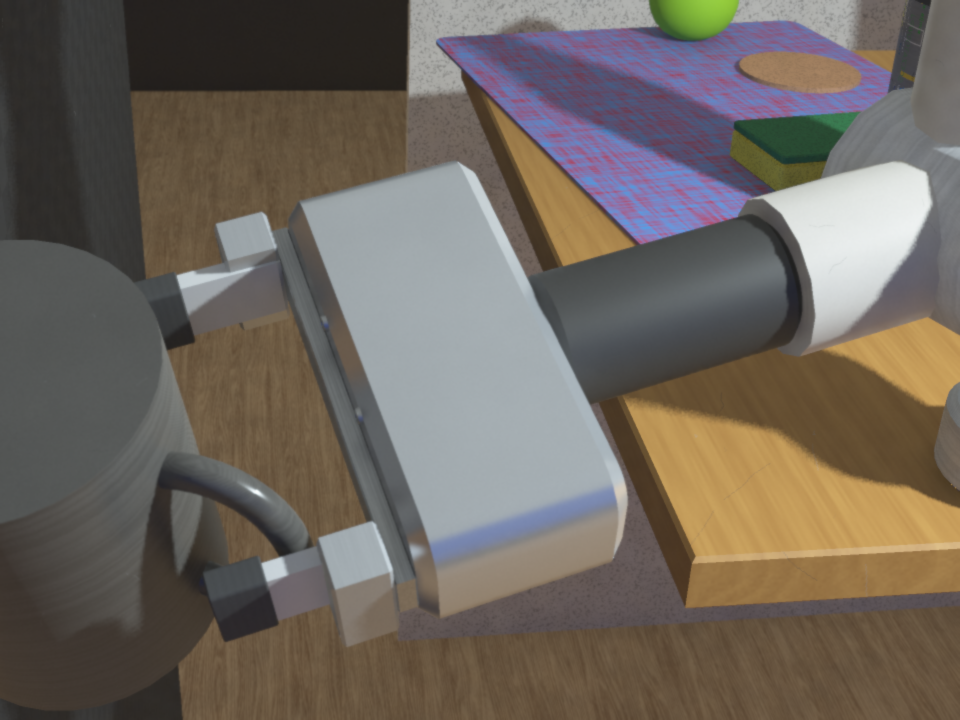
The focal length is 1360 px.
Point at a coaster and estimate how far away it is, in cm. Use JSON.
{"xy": [800, 72], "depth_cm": 112.8}
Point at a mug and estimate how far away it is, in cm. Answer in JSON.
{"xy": [102, 488], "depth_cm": 32.3}
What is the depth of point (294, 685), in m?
1.82
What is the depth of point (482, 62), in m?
1.13
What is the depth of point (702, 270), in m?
0.40
